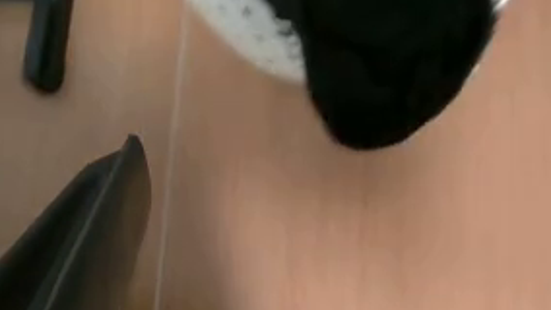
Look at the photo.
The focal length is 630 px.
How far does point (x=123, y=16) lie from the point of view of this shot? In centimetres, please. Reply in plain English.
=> Seen from the camera, point (x=123, y=16) lies at a depth of 82.9 centimetres.
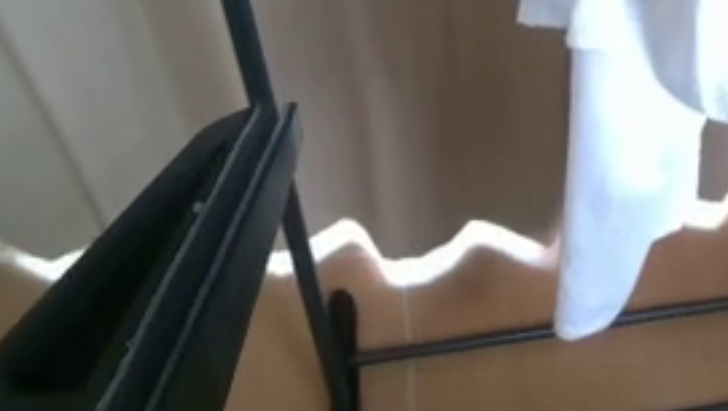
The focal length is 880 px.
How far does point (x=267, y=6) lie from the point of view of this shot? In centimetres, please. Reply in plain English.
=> Seen from the camera, point (x=267, y=6) lies at a depth of 103.3 centimetres.
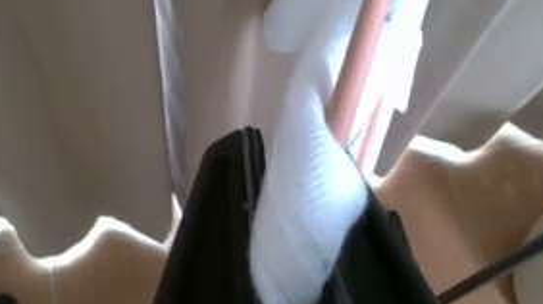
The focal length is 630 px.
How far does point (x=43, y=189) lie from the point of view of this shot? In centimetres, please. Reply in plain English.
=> Seen from the camera, point (x=43, y=189) lies at a depth of 90.6 centimetres.
